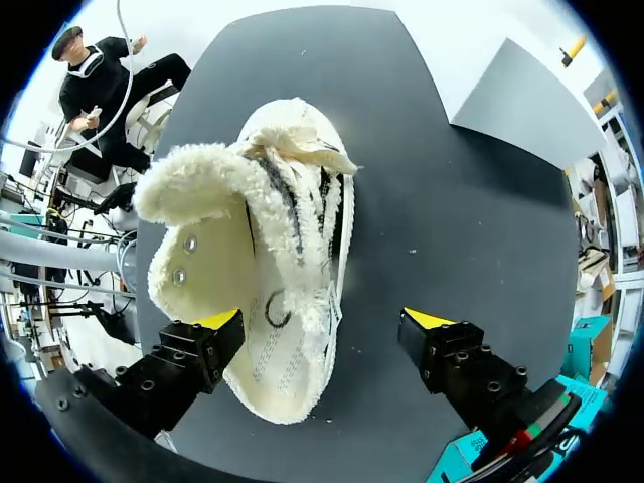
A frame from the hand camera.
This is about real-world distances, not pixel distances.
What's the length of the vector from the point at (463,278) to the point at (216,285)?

about 20.6 cm

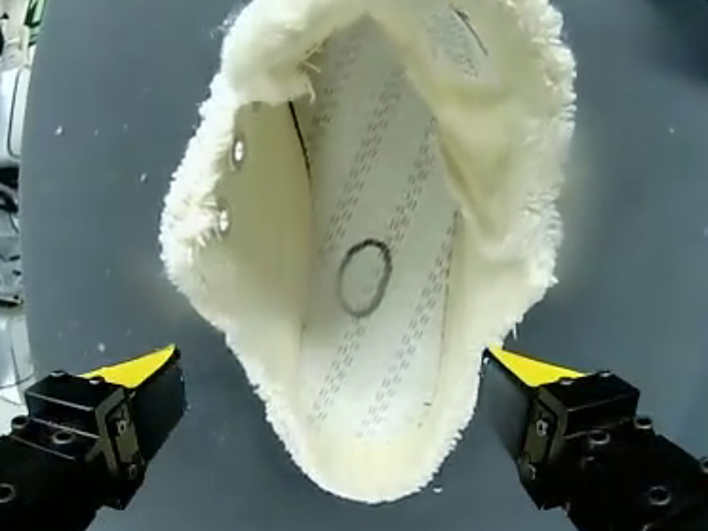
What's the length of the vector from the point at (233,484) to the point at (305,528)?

about 5.1 cm

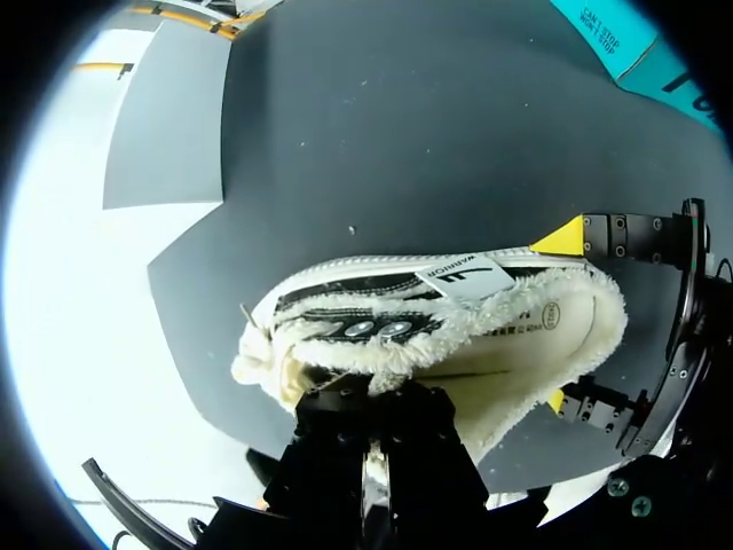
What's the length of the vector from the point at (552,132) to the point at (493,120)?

about 4.3 cm

